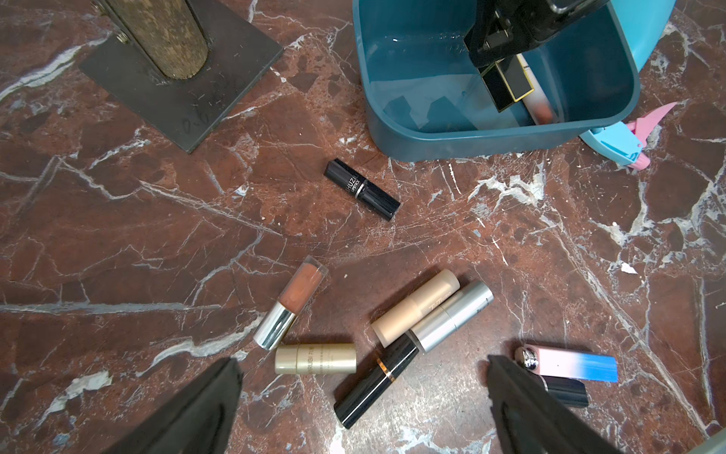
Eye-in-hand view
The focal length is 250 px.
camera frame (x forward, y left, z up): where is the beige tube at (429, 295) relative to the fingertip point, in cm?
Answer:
(12.4, -5.9, -0.6)
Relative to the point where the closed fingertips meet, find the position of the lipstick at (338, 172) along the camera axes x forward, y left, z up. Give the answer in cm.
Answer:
(13.9, 2.1, 9.6)
